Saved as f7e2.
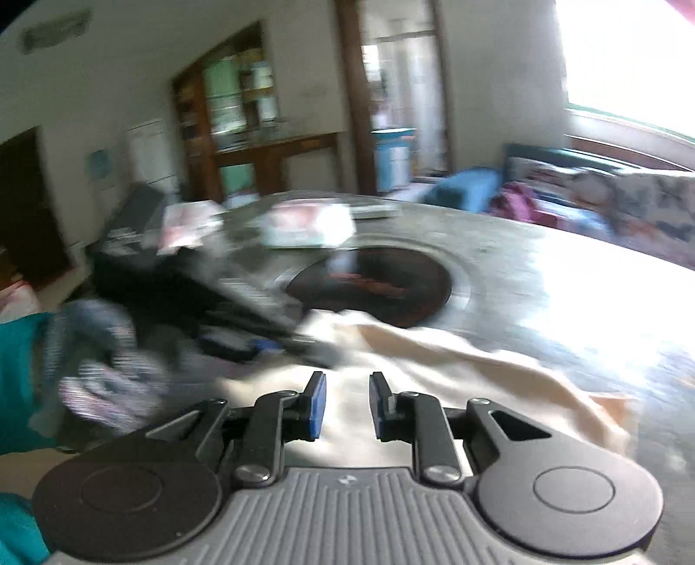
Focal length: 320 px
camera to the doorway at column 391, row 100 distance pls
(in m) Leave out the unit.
3.51
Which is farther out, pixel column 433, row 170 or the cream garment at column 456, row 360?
pixel column 433, row 170
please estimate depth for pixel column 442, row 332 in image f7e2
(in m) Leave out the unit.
0.31
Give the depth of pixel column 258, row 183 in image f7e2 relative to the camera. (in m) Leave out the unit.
2.93
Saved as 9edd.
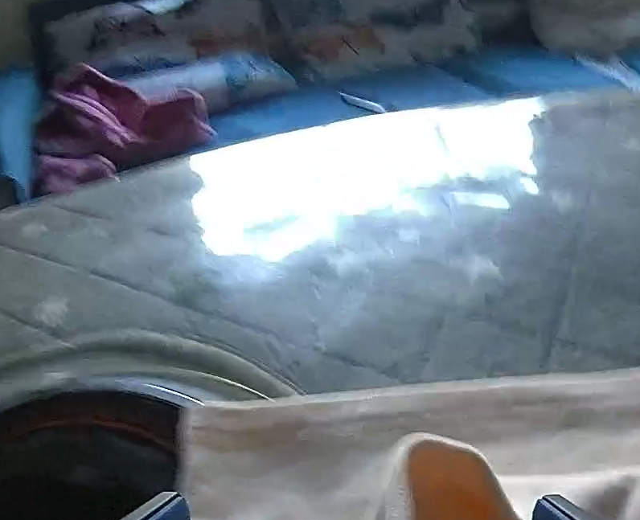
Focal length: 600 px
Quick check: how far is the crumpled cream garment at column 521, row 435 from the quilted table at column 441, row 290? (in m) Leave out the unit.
0.10
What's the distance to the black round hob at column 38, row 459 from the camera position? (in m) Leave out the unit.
0.24
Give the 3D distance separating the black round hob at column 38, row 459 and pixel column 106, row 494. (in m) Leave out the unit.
0.04
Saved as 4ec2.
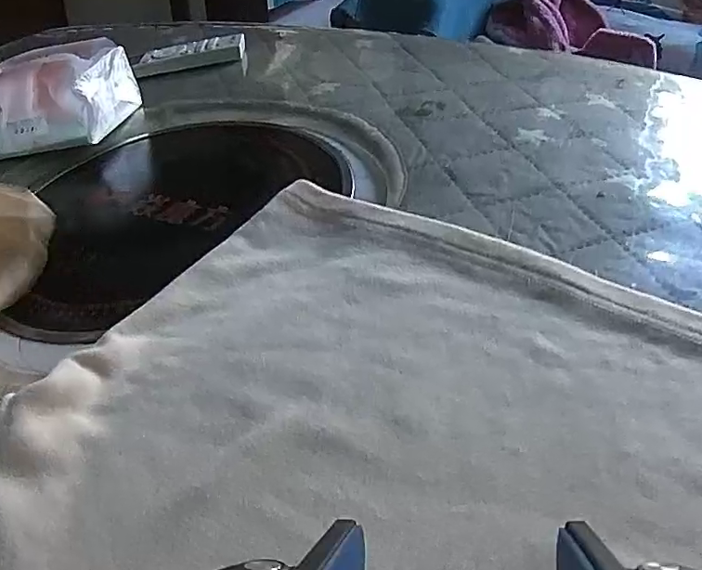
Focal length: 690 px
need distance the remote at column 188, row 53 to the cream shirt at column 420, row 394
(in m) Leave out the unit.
0.48
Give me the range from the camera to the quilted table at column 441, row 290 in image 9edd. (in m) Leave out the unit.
0.31
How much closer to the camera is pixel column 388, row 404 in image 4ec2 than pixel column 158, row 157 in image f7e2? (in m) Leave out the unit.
3.12
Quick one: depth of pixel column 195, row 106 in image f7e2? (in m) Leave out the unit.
3.39
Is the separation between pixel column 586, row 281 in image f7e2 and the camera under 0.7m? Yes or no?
Yes.
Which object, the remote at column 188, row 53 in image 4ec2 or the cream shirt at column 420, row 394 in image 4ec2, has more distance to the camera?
remote
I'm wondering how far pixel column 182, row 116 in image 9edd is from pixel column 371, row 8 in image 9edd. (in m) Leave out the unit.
0.73
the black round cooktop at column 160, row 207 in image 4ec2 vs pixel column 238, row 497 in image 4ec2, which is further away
black round cooktop at column 160, row 207 in image 4ec2
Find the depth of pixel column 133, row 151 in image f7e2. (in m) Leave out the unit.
3.08
